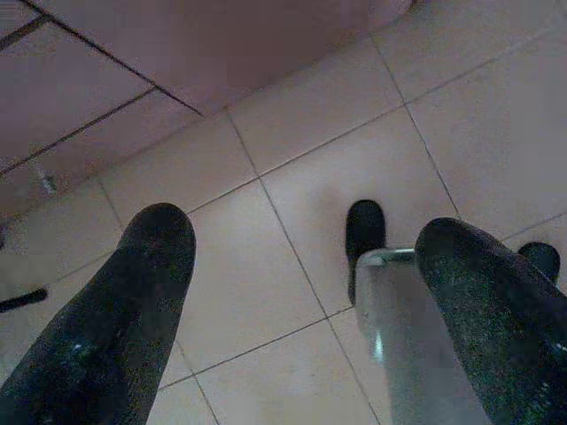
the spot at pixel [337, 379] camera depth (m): 0.661
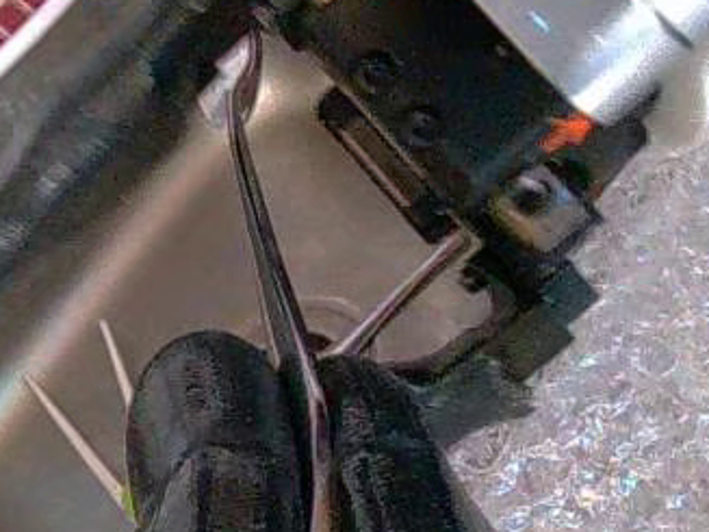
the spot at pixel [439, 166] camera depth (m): 0.126
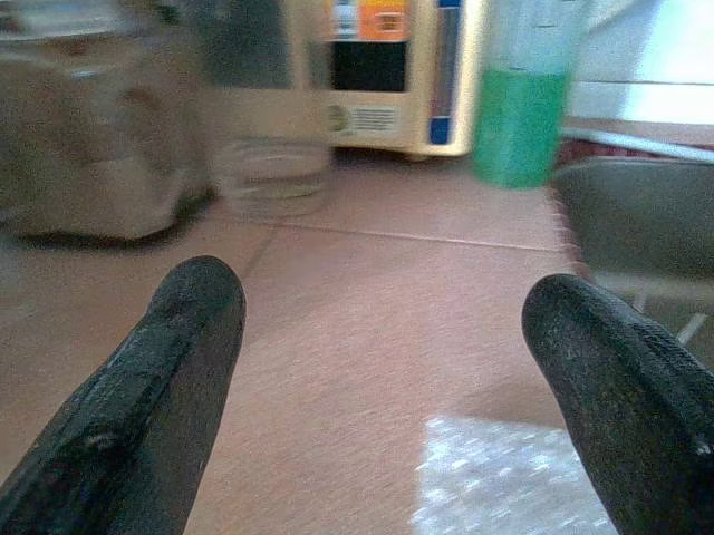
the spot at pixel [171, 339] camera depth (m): 0.070
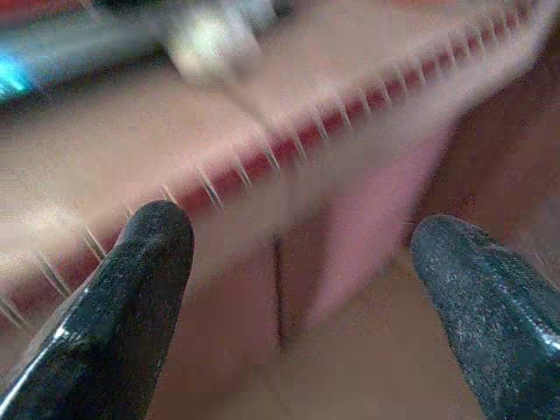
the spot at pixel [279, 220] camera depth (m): 0.235
